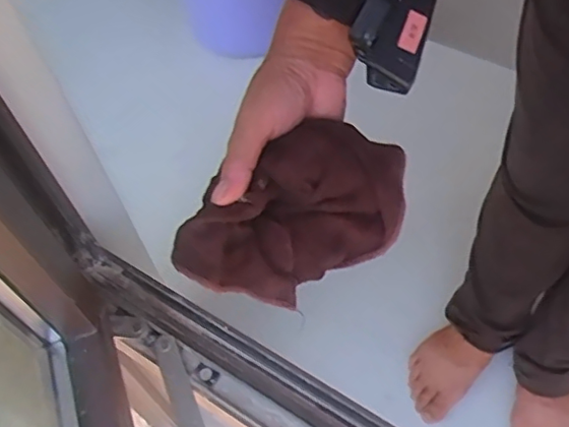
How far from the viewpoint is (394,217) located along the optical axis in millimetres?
405

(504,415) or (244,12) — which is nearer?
(504,415)

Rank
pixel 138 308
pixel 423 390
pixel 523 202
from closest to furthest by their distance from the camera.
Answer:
1. pixel 138 308
2. pixel 523 202
3. pixel 423 390

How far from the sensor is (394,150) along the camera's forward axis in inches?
16.16

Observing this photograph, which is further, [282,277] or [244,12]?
[244,12]

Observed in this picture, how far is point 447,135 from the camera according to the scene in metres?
0.971

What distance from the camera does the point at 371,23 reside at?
0.363 meters

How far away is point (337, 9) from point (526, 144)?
0.926 feet

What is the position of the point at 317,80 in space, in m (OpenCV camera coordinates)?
(0.022, -0.088, 0.391)

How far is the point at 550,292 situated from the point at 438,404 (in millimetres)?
233

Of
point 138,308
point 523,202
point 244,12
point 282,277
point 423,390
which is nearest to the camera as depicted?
point 282,277

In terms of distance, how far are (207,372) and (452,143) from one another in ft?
2.214

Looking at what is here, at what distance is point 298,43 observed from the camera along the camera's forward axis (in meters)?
0.383

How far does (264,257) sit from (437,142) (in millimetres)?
663

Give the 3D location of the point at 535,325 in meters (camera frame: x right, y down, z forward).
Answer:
(0.356, 0.159, 0.839)

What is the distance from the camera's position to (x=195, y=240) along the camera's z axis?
367mm

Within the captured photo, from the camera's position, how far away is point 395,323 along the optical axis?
3.288 feet

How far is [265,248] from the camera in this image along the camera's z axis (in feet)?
1.246

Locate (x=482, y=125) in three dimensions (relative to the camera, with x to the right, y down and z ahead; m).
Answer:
(0.329, -0.146, 0.984)

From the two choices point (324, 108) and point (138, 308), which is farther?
point (138, 308)

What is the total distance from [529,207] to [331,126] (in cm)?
33.0

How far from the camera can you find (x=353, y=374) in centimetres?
97.3

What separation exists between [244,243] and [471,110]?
2.304 feet
